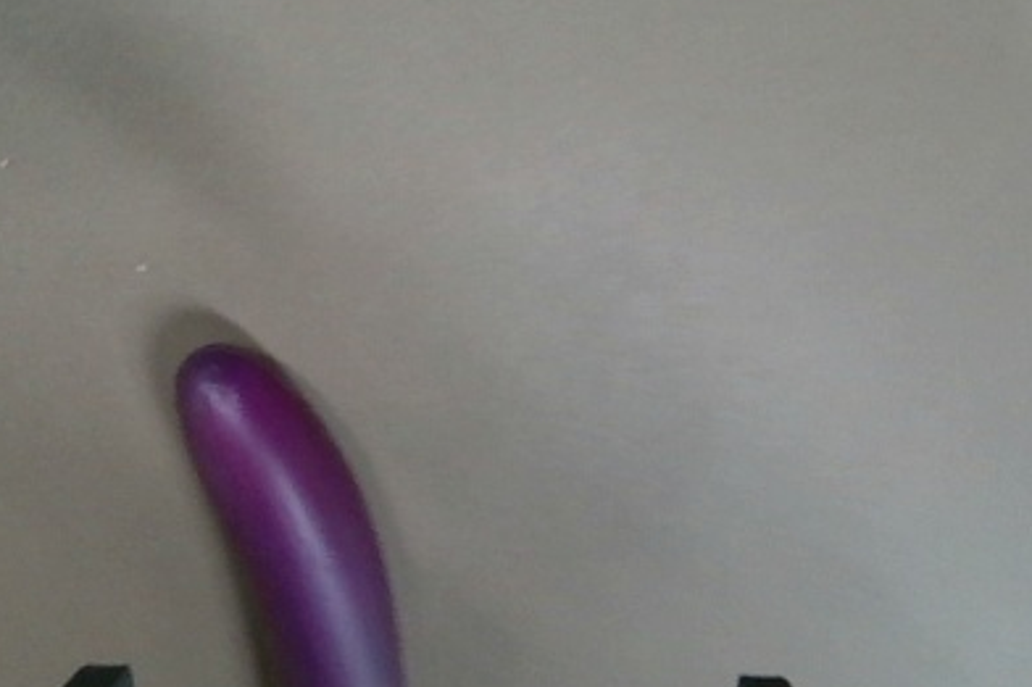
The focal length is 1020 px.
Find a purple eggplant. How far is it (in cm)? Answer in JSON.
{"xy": [277, 480], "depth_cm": 27.2}
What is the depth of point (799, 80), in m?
0.307
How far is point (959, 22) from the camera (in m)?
0.312
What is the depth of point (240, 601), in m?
0.322
